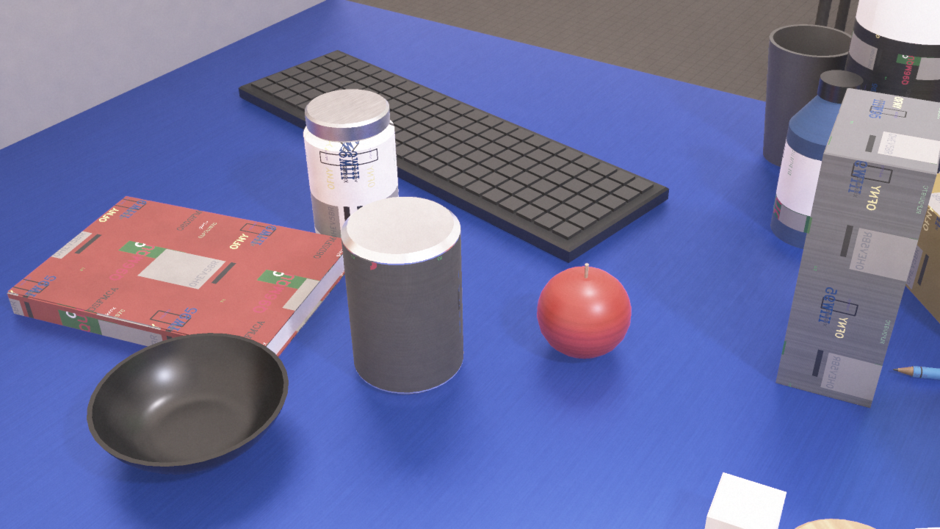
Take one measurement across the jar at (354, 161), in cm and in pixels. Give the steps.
Real size ≈ 6.6 cm
Edges: (308, 167), (395, 157)
Size in the image = √((395 − 308)² + (167 − 157)²) = 88 px
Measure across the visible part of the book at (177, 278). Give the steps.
Real size ≈ 21.0 cm
Edges: (54, 254), (318, 306)
Size in the image = √((318 − 54)² + (306 − 254)²) = 269 px
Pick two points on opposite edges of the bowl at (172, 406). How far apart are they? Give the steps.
Real size ≈ 11.7 cm
Edges: (88, 424), (287, 384)
Size in the image = √((287 − 88)² + (424 − 384)²) = 203 px
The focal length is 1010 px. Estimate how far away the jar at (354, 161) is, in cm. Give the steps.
Distance from the camera = focal length × real size / size in the image = 1010 × 6.6 / 88 = 75.8 cm
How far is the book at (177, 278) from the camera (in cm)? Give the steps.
Distance from the camera = focal length × real size / size in the image = 1010 × 21.0 / 269 = 78.8 cm
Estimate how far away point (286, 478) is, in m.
0.598
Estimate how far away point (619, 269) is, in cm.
77.1
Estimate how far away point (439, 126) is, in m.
0.938
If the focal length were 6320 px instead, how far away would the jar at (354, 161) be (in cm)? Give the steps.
Distance from the camera = focal length × real size / size in the image = 6320 × 6.6 / 88 = 474.0 cm
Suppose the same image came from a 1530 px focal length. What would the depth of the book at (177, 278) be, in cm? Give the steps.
Distance from the camera = focal length × real size / size in the image = 1530 × 21.0 / 269 = 119.4 cm
